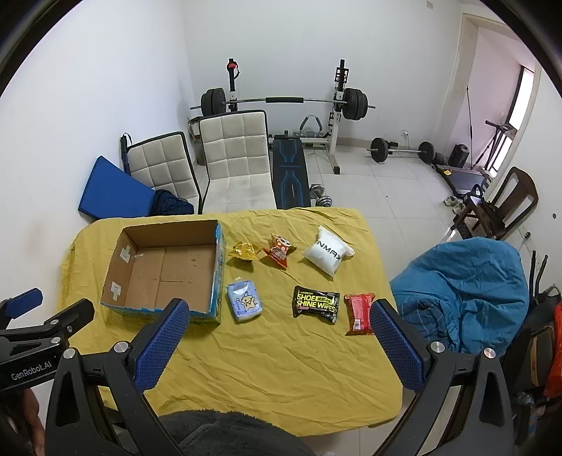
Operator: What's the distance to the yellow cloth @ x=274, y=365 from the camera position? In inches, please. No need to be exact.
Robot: Its depth is about 17 inches.
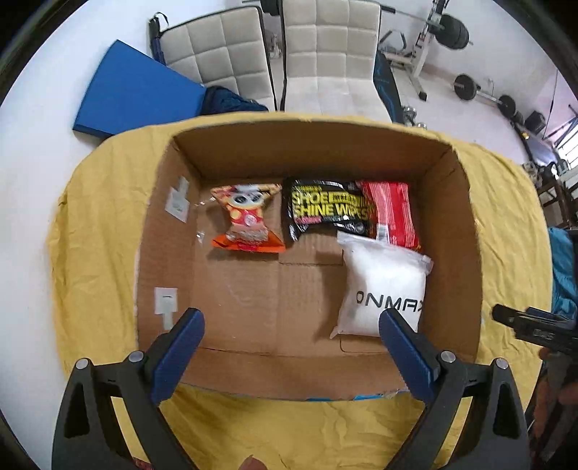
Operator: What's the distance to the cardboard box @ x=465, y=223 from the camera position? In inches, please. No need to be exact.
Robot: Its depth is about 7 inches.
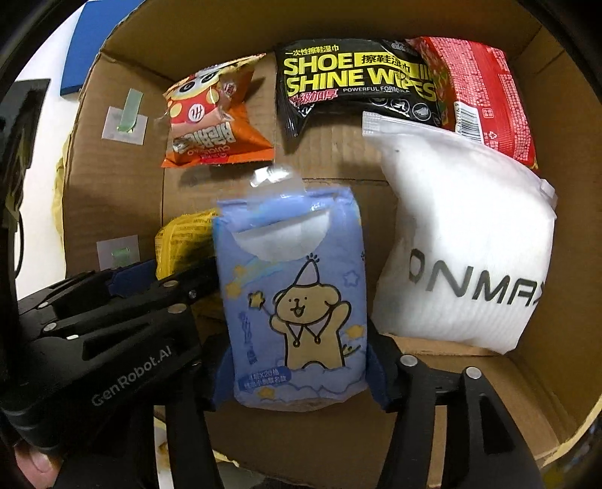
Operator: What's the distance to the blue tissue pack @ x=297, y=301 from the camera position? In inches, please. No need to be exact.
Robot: Its depth is about 3 inches.
